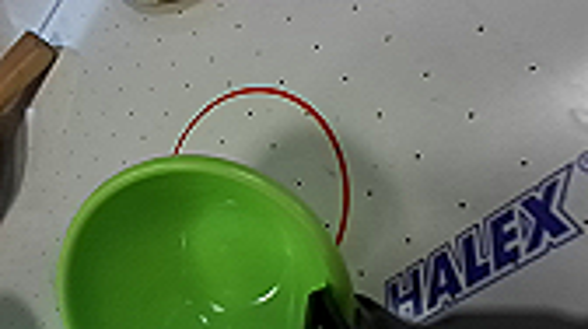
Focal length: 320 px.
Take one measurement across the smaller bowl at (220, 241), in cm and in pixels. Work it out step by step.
Physical size ~ 10.3 cm
Edge pixels: (64, 241), (330, 241)
Apparent size = 330 - 64 = 266 px
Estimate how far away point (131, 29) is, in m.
0.250
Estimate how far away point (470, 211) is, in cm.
12.3
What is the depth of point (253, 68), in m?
0.184
